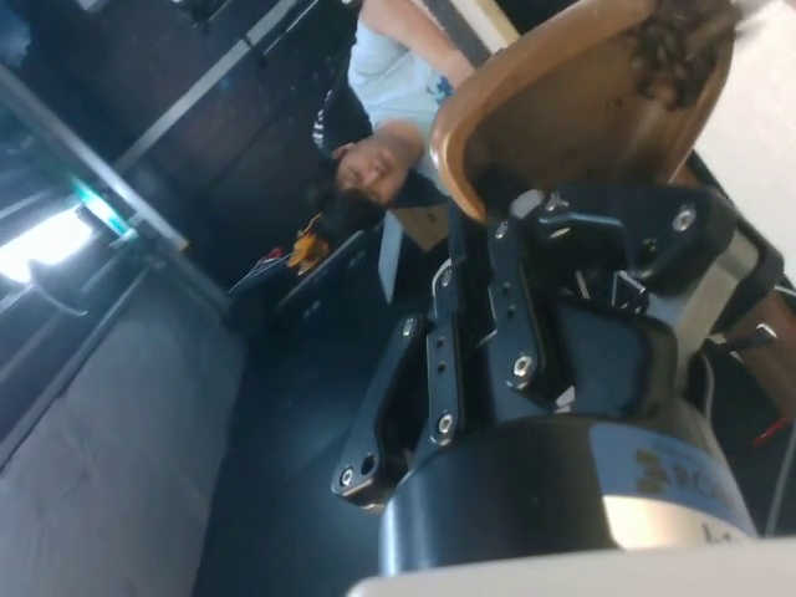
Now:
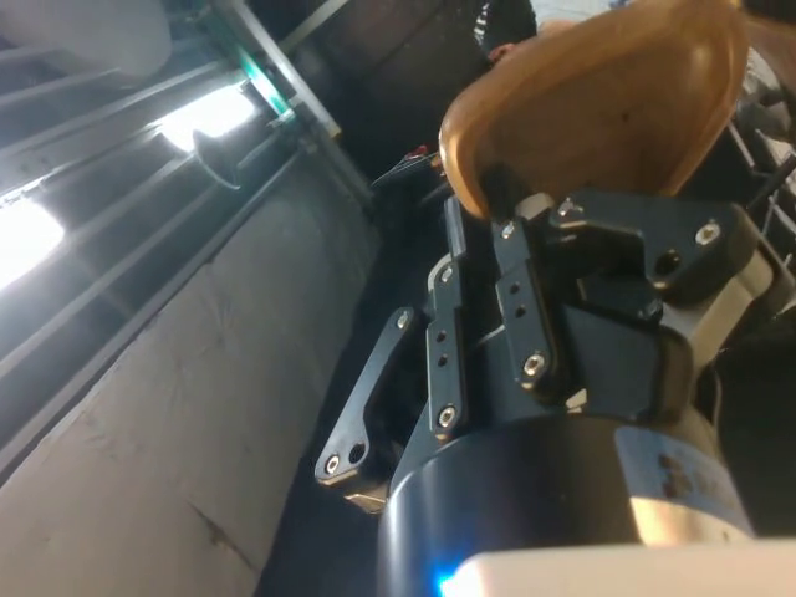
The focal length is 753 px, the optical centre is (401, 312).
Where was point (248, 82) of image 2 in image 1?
[82, 206]
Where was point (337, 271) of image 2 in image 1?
[203, 385]
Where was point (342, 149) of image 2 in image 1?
[192, 262]
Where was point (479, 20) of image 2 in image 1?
[316, 125]
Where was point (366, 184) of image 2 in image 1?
[222, 293]
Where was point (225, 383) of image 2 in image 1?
[95, 524]
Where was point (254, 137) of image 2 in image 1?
[95, 260]
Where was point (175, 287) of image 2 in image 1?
[27, 428]
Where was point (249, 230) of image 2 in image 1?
[102, 356]
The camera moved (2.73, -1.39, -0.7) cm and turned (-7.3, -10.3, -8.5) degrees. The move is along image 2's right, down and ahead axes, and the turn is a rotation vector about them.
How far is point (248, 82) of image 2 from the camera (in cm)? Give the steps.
Same point in image 1: (82, 206)
Lens distortion: small
Without the rotation = (82, 206) rotated by (7.3, 10.3, 8.5) degrees = (250, 79)
Shift in y = 79 − 82 = -3 px, too small to triangulate
Depth ≈ 464.3 cm
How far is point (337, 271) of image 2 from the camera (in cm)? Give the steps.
Same point in image 1: (203, 385)
Lens distortion: small
Without the rotation = (203, 385) rotated by (7.3, 10.3, 8.5) degrees = (341, 269)
Shift in x = 341 − 337 = 4 px, too small to triangulate
Depth ≈ 429.7 cm
